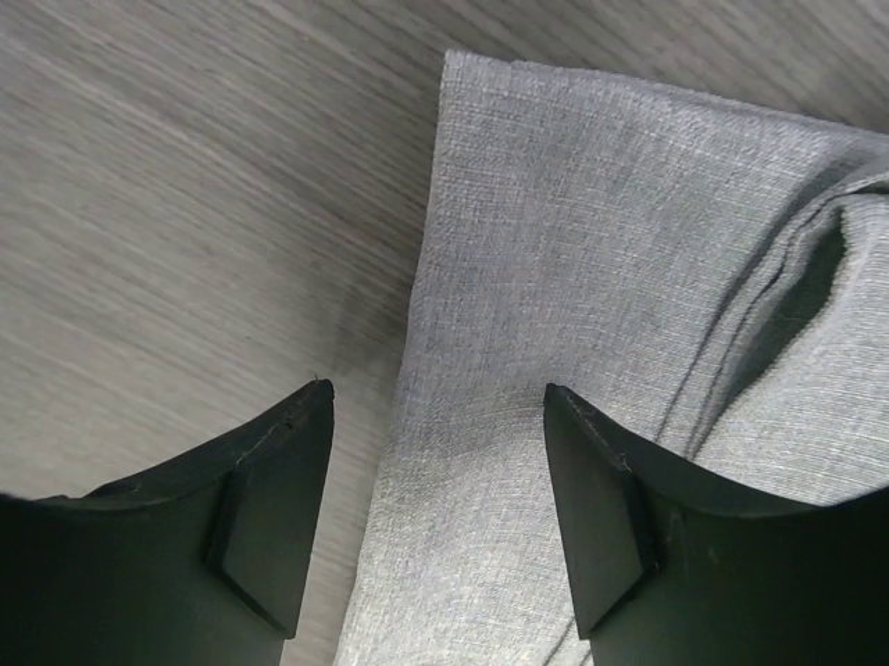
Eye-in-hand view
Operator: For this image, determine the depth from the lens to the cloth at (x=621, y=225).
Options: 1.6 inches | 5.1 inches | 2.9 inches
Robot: 5.1 inches
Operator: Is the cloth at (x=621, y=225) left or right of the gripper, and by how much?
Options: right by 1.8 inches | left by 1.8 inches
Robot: right by 1.8 inches
